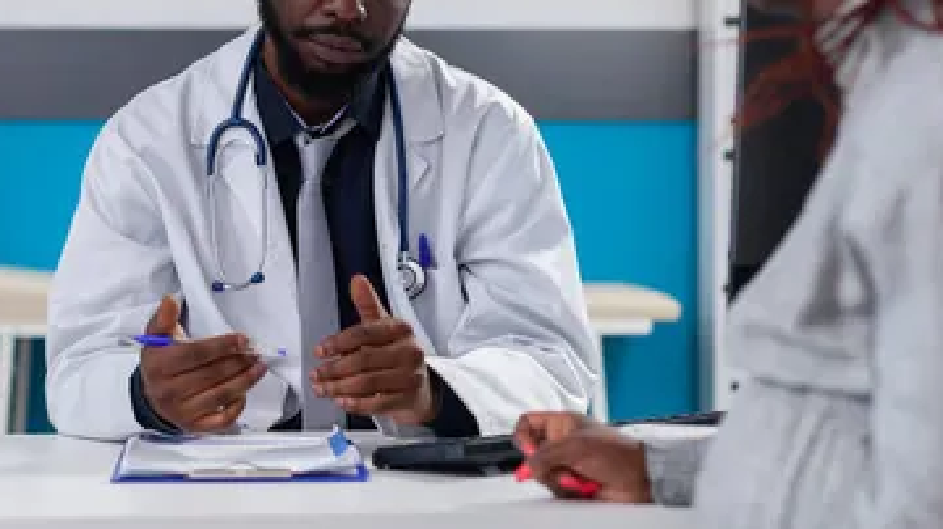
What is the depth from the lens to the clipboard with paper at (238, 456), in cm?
153.0
